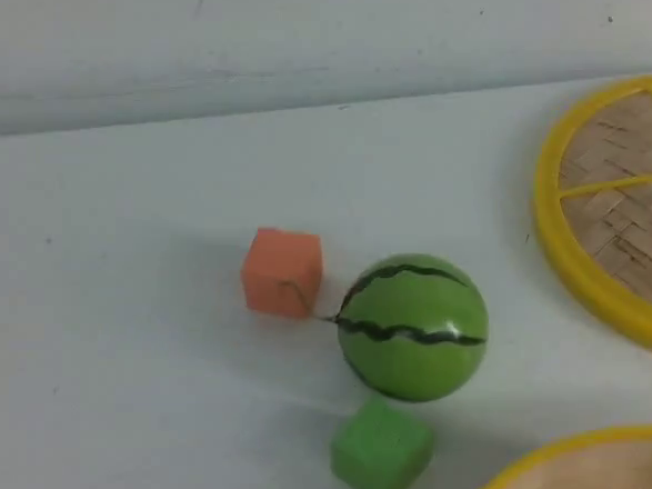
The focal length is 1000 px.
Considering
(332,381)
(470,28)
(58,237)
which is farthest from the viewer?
(470,28)

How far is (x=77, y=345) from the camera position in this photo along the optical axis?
1.807ft

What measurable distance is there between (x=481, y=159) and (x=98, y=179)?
0.791 ft

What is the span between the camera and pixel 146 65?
664mm

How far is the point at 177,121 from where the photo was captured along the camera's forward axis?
2.169ft

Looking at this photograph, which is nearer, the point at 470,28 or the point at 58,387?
the point at 58,387

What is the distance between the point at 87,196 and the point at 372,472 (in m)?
0.27

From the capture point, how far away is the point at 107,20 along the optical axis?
634 mm

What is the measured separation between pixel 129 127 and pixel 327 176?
0.450 ft

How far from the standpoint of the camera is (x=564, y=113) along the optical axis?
0.66 meters

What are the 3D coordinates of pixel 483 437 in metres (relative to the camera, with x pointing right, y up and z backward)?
(0.080, -0.098, -0.509)

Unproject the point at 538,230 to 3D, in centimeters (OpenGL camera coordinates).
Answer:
(12.3, 0.8, -57.8)

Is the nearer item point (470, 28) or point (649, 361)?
point (649, 361)

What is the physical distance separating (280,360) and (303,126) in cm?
18.2

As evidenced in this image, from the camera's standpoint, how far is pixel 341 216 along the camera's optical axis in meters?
0.60

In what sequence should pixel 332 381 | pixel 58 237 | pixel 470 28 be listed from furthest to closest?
pixel 470 28, pixel 58 237, pixel 332 381

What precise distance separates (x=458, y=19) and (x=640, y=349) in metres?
0.26

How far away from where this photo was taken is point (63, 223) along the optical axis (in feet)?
1.99

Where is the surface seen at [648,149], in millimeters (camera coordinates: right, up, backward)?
(191, 57, -591)

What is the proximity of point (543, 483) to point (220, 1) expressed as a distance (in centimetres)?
36.2

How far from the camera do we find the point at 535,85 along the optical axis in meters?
0.71

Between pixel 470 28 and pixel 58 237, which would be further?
pixel 470 28

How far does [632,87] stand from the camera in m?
0.63
